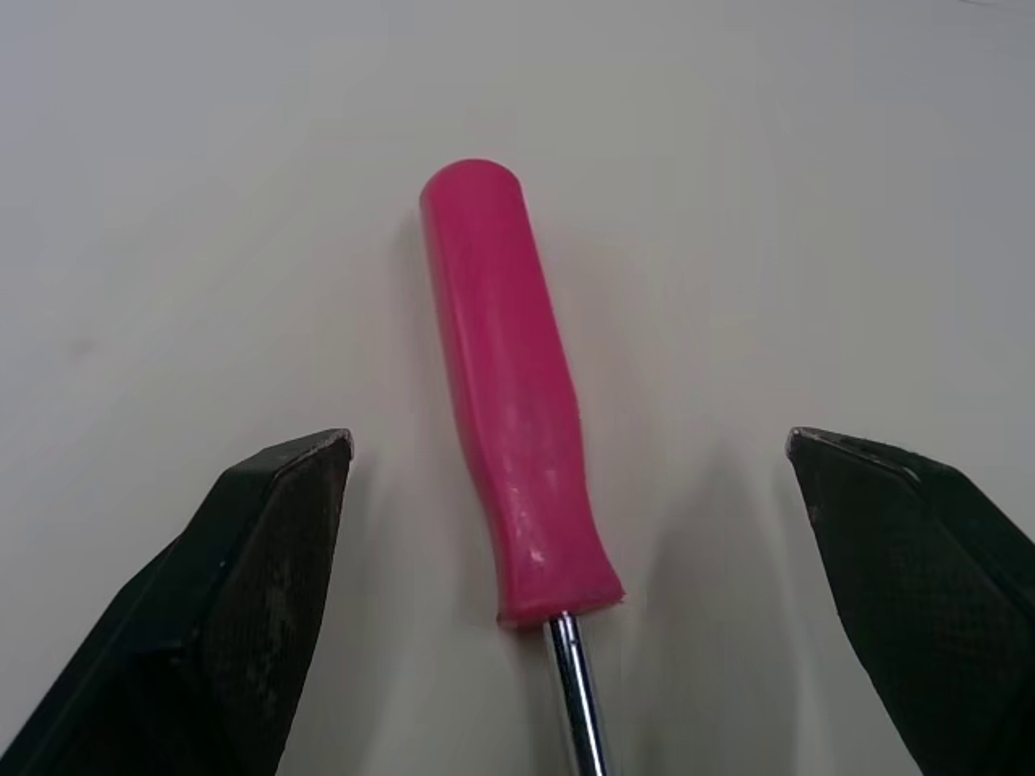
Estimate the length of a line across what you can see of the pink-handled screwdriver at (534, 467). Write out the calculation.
Real span ≈ 1.8 cm
Edges: (475, 480), (584, 457)
Span in the image = √((584 - 475)² + (480 - 457)²) = 111 px
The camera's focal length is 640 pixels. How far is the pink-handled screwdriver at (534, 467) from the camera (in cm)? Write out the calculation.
Depth = focal length × real span / span in the image = 640 × 1.8 / 111 = 10.4 cm
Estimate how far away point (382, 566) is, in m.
0.105
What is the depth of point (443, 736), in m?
0.093
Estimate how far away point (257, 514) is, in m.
0.067
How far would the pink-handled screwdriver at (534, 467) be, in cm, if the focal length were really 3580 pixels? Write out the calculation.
Depth = focal length × real span / span in the image = 3580 × 1.8 / 111 = 58.1 cm
